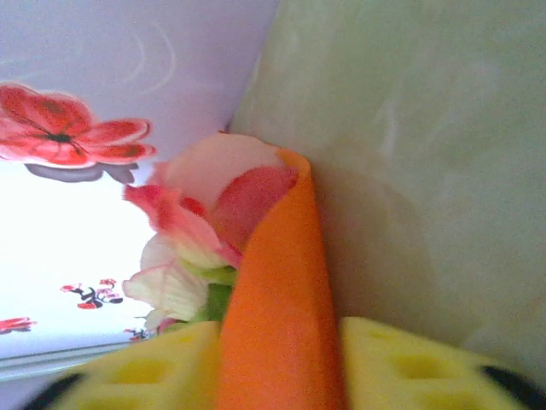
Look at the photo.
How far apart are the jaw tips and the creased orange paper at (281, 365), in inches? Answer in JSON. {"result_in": 0.3}
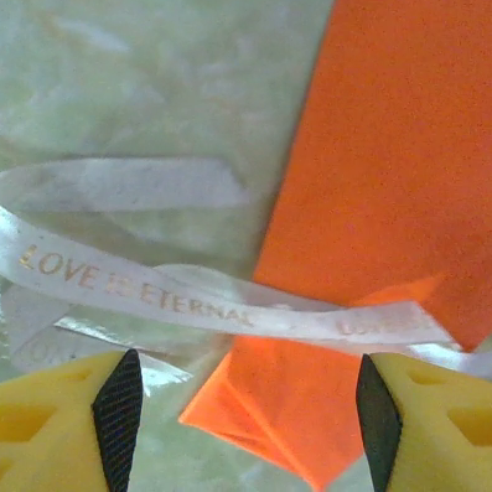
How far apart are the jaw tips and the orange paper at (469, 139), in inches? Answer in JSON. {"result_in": 9.1}
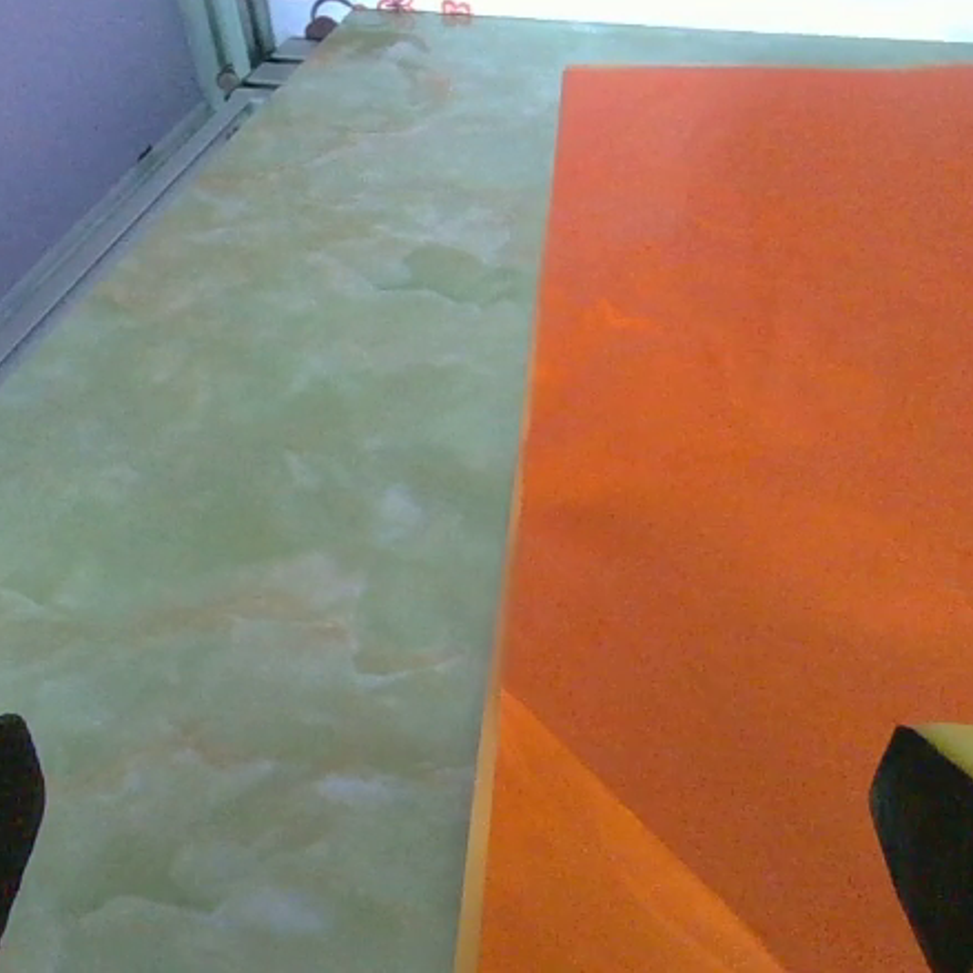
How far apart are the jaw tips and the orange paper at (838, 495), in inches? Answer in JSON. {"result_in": 5.9}
